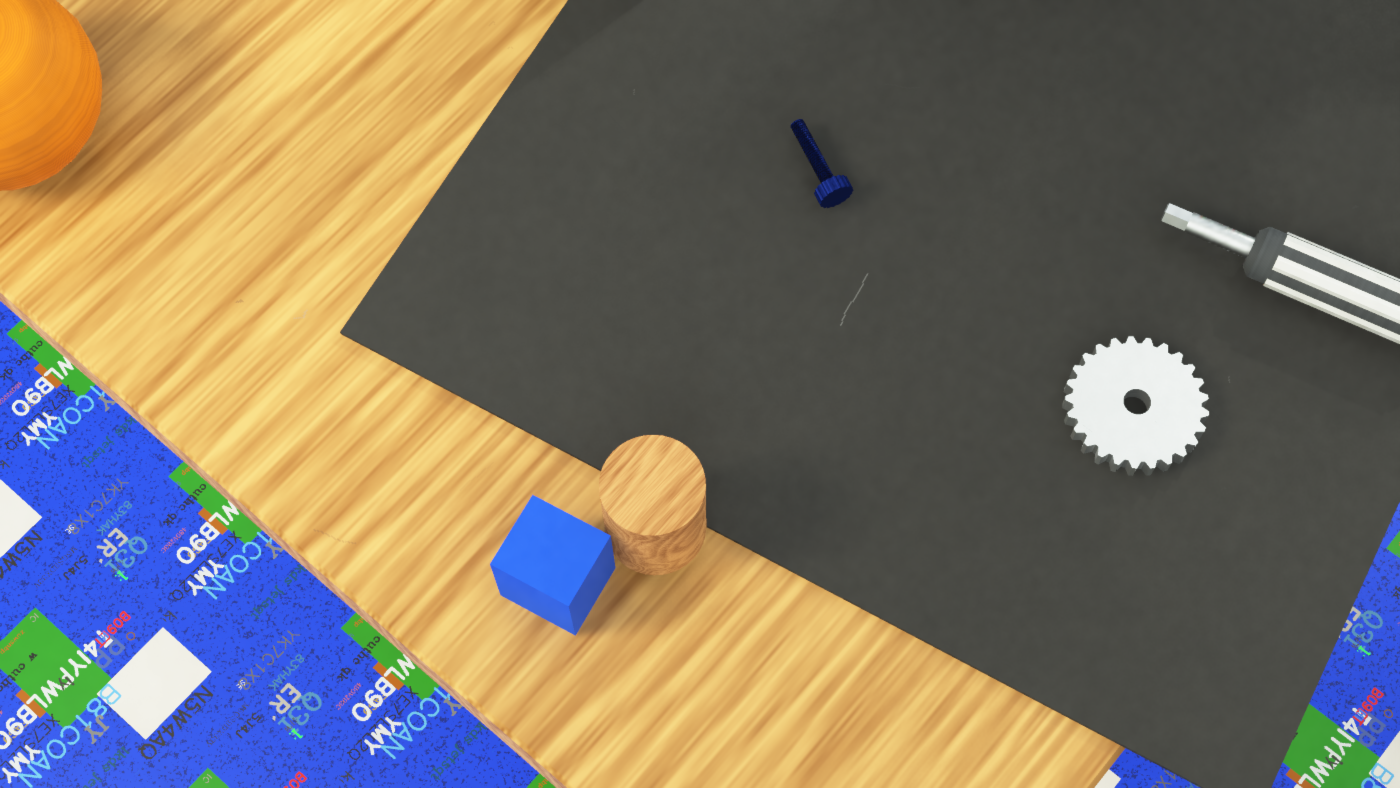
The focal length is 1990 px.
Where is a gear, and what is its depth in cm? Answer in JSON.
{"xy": [1126, 429], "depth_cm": 73.7}
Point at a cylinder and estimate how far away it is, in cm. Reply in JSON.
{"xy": [654, 504], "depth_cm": 68.7}
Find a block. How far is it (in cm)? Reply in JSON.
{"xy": [553, 564], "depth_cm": 69.0}
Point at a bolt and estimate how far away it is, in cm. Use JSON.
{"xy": [830, 183], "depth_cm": 77.0}
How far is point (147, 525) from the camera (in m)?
1.376
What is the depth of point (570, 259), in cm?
77.5
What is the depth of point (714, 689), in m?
0.711
